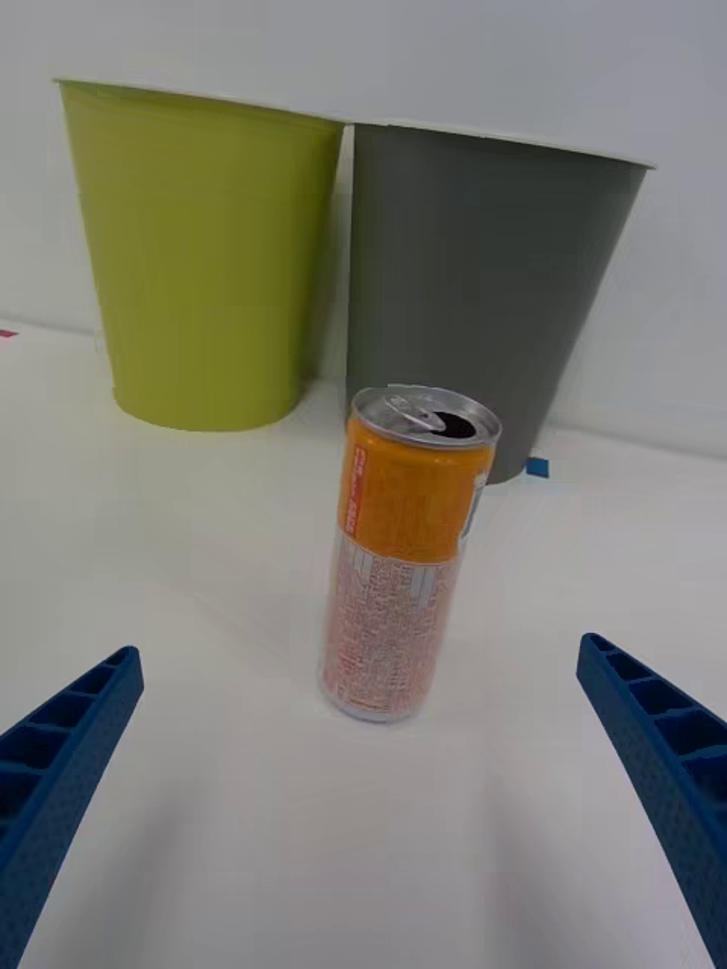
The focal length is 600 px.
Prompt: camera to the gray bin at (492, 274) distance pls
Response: About 36.3cm

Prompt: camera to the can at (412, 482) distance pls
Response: About 19.1cm

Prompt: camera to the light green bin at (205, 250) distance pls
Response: About 39.8cm

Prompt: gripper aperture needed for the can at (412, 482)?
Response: About 4.5cm

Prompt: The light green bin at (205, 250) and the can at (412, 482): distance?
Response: About 28.7cm

